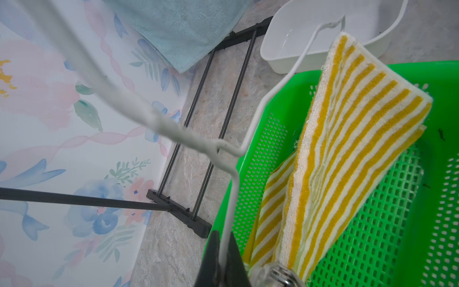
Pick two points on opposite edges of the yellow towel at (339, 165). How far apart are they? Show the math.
True size ≈ 22.1 cm
Edge pixels: (291, 269), (387, 67)
Size in pixels = √((387 - 291)² + (269 - 67)²) = 224 px
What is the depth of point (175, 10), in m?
0.413
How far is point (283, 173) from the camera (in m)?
0.283
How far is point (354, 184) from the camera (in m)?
0.213
